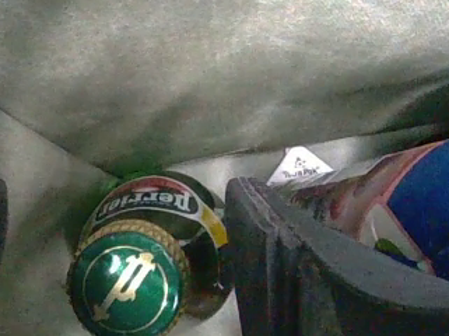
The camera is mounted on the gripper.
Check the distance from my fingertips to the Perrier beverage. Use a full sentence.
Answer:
The straight-line distance between the gripper tips and the Perrier beverage is 33 mm.
